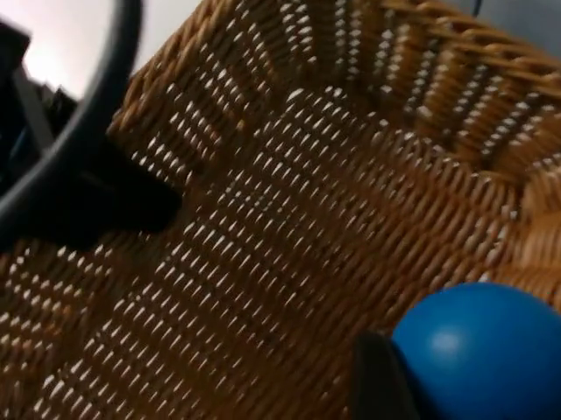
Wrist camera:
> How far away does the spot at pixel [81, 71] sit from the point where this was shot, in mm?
Approximately 435 millimeters.
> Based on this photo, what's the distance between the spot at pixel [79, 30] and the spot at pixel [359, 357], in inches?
Approximately 17.0 inches.
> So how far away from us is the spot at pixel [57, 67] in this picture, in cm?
Around 43.7 centimeters.
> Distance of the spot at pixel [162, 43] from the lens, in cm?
44.2 centimeters.
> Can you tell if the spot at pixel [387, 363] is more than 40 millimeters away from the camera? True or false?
true
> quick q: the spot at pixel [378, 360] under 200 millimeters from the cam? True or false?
true
